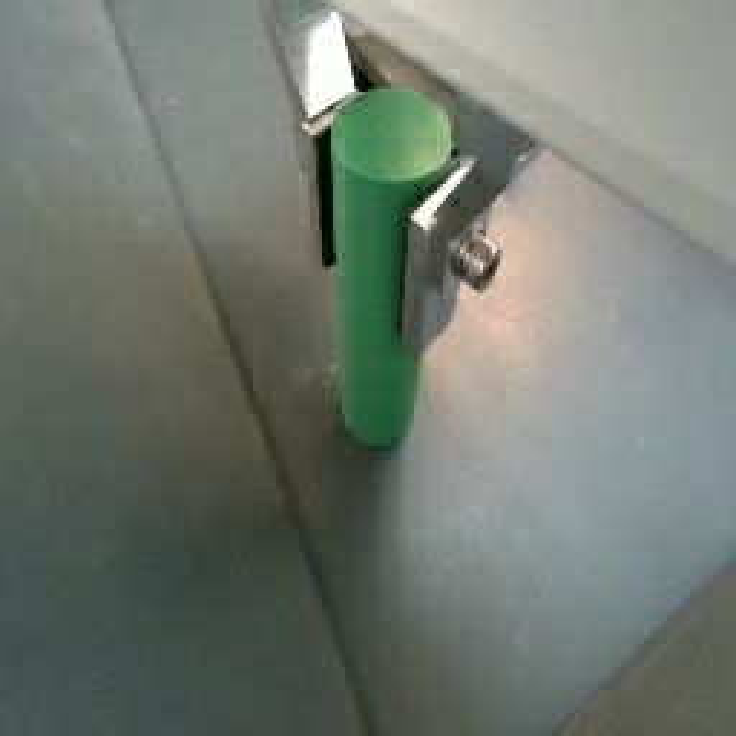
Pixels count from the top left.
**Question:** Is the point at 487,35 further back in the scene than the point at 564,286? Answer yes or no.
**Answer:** no

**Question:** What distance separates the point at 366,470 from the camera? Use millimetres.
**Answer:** 185

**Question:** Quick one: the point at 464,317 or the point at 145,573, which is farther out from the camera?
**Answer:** point at 464,317

